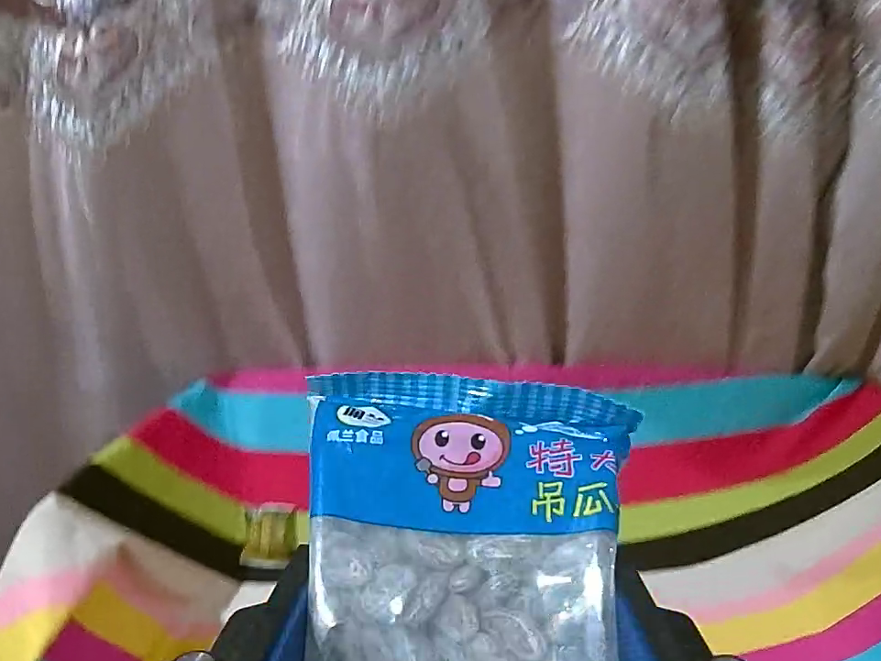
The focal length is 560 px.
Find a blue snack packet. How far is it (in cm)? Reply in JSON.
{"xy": [466, 504], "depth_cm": 11.3}
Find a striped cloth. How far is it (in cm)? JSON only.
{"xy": [832, 537], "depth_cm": 44.9}
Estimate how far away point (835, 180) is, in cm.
46.3
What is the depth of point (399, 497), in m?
0.113
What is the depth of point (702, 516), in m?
0.533
